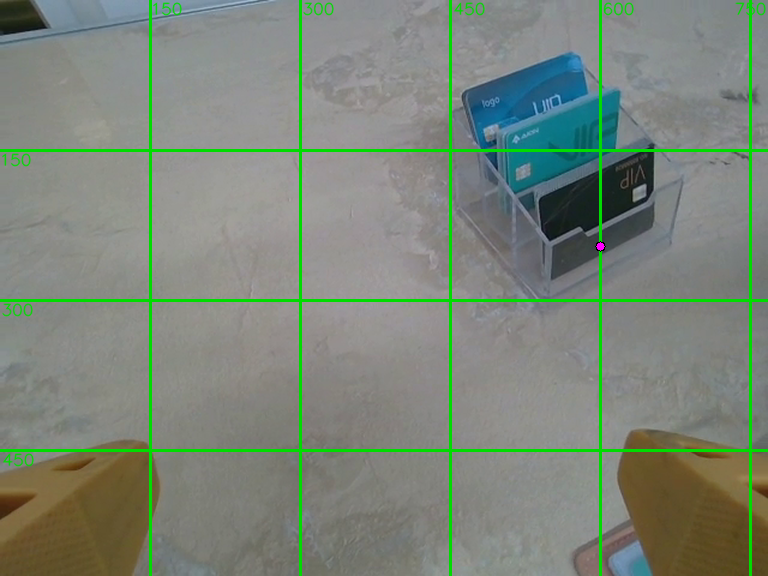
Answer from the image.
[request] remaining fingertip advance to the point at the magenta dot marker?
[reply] 19.5 cm
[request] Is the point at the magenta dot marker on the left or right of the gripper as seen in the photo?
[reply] Right
